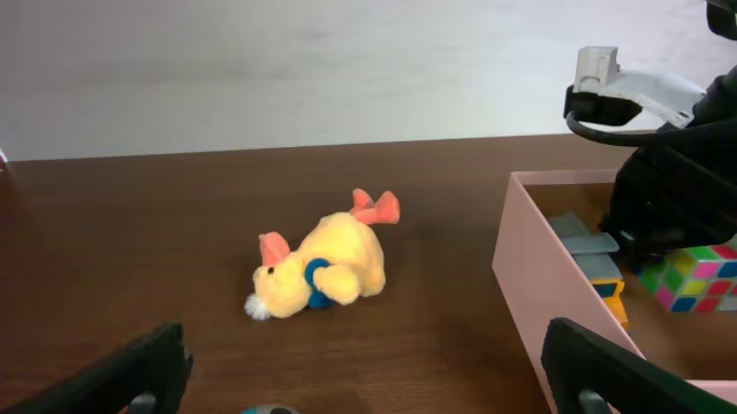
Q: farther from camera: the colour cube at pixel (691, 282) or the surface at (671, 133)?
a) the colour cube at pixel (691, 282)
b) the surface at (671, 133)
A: a
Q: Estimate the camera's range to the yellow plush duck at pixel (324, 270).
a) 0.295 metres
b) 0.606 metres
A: a
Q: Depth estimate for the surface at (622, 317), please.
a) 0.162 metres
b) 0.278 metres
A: b
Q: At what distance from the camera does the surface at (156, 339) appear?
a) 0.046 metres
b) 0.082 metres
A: b
